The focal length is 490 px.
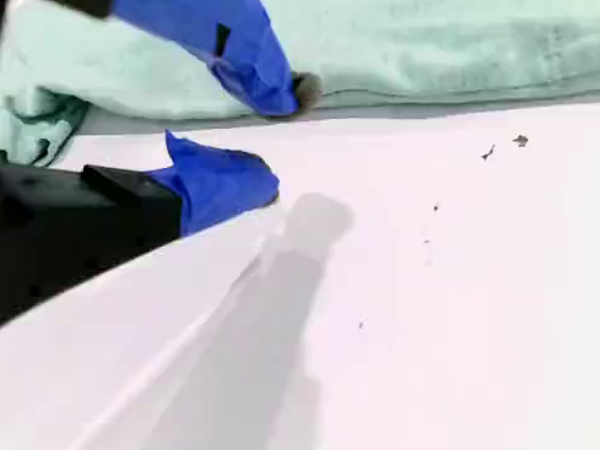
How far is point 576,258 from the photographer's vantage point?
0.313 feet

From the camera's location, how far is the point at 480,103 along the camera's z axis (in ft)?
0.41

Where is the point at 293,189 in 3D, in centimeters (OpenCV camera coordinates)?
(-0.2, -1.0, 13.4)

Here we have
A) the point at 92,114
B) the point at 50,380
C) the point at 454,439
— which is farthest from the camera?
the point at 92,114

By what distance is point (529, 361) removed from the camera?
9.0 centimetres

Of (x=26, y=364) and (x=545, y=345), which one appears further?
(x=26, y=364)

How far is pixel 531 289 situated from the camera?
96 millimetres

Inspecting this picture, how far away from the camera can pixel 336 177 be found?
13.0 centimetres

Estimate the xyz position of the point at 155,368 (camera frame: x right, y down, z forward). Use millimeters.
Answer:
(-36, 36, 121)

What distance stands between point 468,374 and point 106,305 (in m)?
0.10

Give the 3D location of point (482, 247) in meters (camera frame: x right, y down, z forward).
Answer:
(0.039, 0.005, 0.104)

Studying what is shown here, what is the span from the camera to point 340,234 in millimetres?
120

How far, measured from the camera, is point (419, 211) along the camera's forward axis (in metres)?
0.12

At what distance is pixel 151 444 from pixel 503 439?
0.246ft

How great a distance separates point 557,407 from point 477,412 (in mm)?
13

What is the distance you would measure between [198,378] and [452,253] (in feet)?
0.21

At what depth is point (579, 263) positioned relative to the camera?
0.311ft

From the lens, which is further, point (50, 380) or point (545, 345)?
point (50, 380)

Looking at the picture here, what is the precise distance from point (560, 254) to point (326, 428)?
0.06 meters

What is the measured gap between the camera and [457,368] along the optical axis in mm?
94

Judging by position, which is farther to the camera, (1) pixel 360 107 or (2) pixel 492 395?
(1) pixel 360 107

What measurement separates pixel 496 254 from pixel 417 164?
0.03 meters

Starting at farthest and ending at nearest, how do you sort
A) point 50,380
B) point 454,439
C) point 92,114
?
1. point 92,114
2. point 50,380
3. point 454,439
